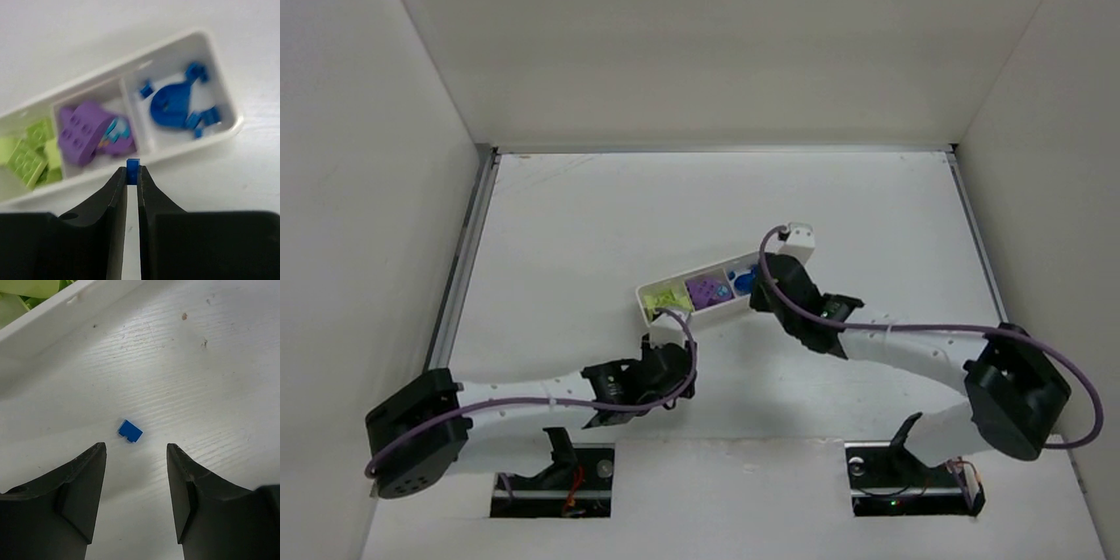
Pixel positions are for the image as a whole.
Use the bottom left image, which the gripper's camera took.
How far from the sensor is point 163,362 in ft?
0.586

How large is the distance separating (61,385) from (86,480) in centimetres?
8.9

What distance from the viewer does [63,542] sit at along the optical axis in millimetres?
75

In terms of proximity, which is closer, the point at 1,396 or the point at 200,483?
the point at 200,483

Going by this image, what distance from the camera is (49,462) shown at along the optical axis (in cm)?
16.8

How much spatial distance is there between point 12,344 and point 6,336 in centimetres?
1.5

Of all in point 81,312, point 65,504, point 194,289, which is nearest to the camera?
point 65,504

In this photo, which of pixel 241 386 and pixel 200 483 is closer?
pixel 200 483

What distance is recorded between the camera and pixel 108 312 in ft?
0.557

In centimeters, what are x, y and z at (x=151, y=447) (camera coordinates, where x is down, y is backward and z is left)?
(2.1, -18.0, -0.9)

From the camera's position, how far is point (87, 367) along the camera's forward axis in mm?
169

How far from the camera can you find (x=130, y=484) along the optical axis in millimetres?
178

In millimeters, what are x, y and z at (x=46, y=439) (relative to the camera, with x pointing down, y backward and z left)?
(14, -166, 68)

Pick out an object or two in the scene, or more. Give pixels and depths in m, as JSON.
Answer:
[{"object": "tray", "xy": [48, 321], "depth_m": 0.120}]

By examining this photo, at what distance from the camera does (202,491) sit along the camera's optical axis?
0.232ft

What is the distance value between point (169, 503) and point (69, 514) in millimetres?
121

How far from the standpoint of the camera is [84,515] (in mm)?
99
